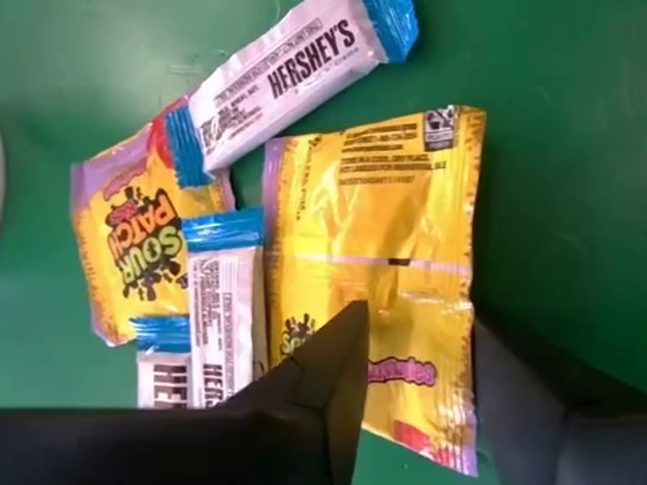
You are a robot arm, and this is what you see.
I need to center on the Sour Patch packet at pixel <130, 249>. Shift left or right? left
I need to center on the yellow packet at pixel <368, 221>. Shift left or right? left
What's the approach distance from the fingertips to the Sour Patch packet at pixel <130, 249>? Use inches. 1.7 in
